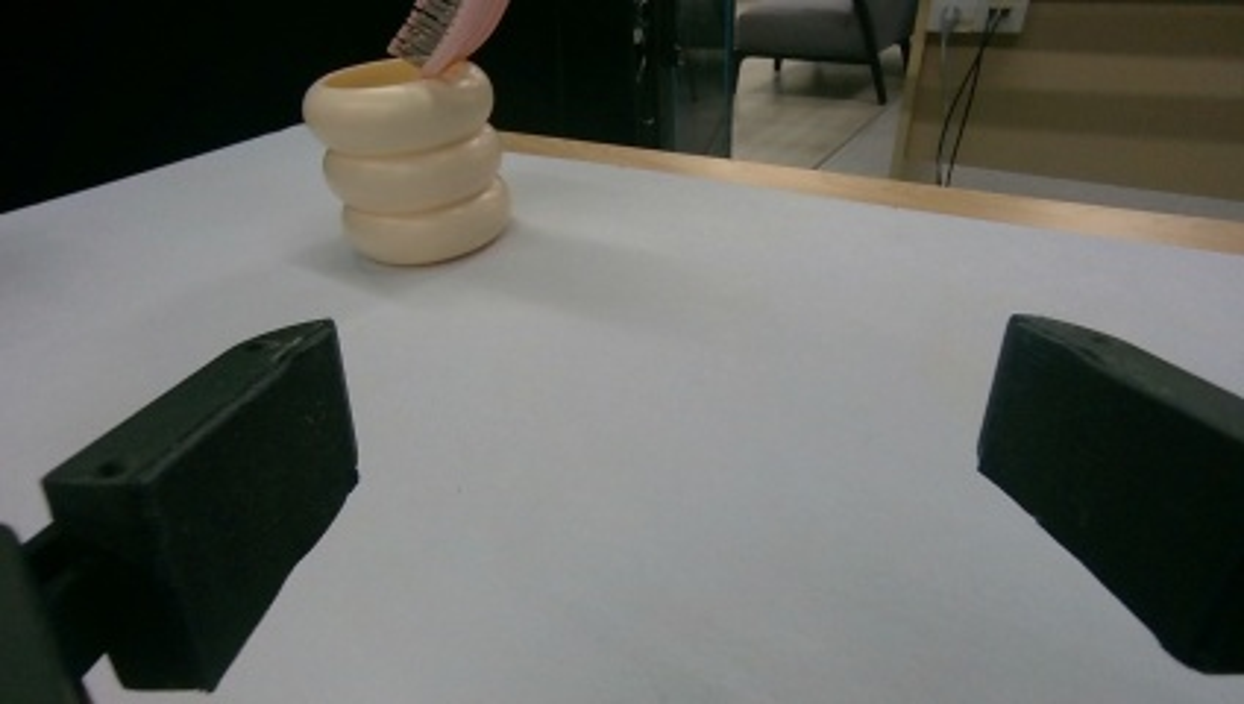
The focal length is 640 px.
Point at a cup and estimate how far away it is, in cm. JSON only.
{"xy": [409, 162], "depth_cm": 33.8}
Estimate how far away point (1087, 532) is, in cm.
7.6
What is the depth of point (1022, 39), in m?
1.223
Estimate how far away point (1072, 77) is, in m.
1.203
